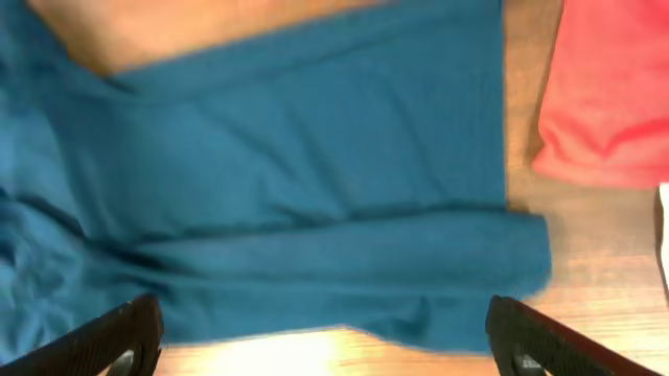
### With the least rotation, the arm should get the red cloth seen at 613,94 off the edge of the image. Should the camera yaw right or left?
left

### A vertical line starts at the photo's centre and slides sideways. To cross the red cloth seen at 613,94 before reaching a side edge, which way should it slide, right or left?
right

